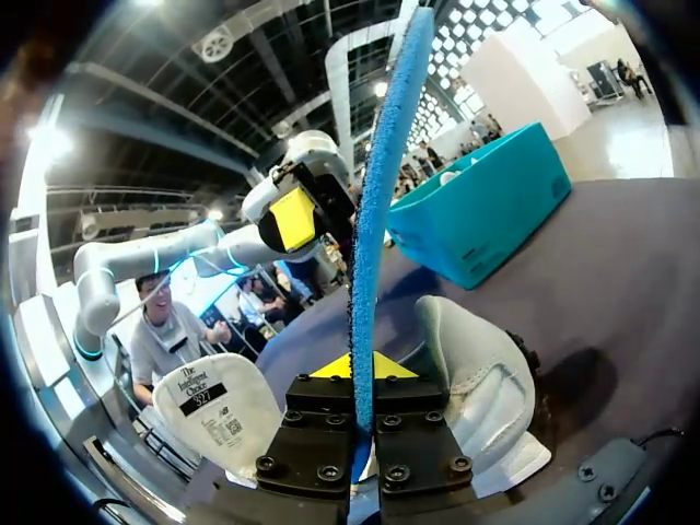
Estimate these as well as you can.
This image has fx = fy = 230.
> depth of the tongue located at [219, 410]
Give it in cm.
9.8 cm.
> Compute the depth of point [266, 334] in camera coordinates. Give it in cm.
357.4 cm.
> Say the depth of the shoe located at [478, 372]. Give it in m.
0.078 m.
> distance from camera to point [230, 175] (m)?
5.681 m.
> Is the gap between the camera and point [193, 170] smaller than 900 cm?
Yes.
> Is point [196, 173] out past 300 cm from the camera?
Yes.
